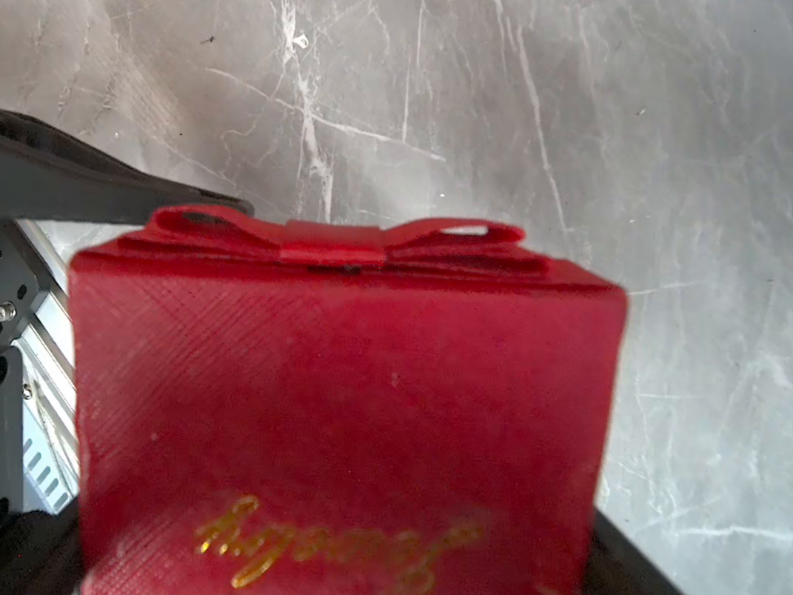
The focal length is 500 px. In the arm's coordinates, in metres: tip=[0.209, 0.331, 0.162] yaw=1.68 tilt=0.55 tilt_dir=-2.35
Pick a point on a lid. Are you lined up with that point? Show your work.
Lid: at (338, 392)
Going straight down, the gripper lands at: (330, 509)
Gap right in the picture ≈ 0.008 m
Gap up in the picture ≈ 0.029 m
Picture right, in the arm's axes = (cos(yaw), sin(yaw)) = (cos(1.68), sin(1.68)) = (-0.109, 0.994)
Picture up, in the arm's axes = (-sin(yaw), cos(yaw)) = (-0.994, -0.109)
Move = gap right · picture right + gap up · picture up = 0.008 · (-0.109, 0.994) + 0.029 · (-0.994, -0.109) = (-0.030, 0.005) m
New position = tip + move = (0.209, 0.331) + (-0.030, 0.005) = (0.179, 0.336) m
Length of the move = √((-0.030)² + 0.005²) = 0.030 m
Lined up (within 0.02 m)? 0.030 ≥ 0.02, so no
